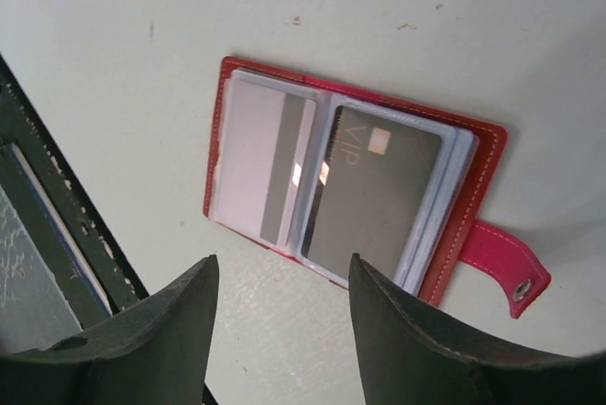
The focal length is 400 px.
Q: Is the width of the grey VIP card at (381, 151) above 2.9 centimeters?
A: yes
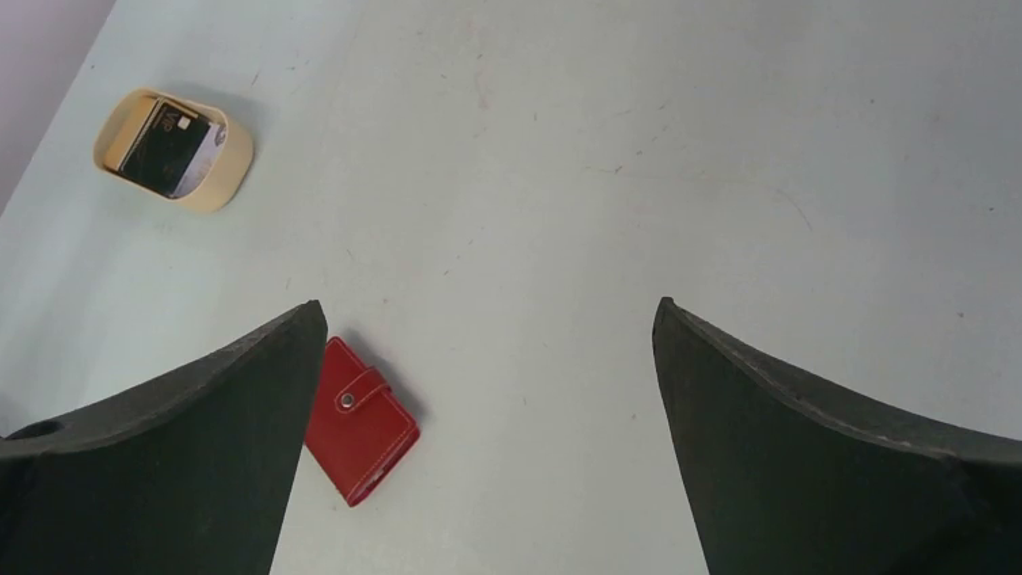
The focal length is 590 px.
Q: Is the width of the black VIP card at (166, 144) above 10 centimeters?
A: no
